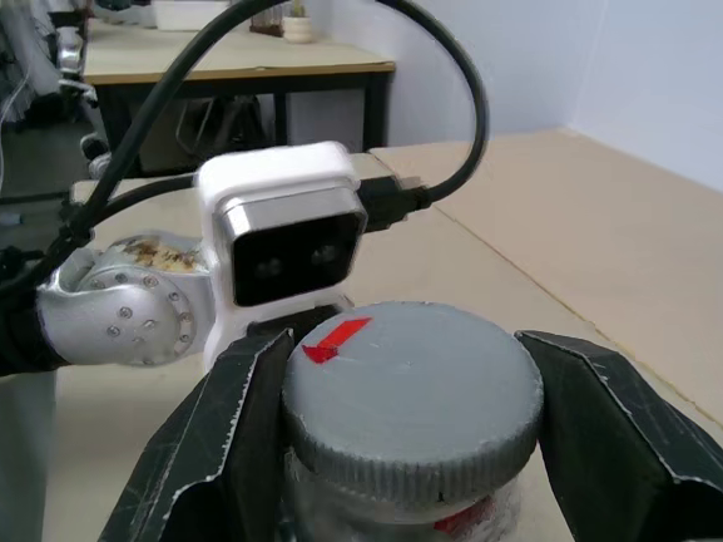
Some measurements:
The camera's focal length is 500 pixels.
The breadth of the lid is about 4.3 centimetres.
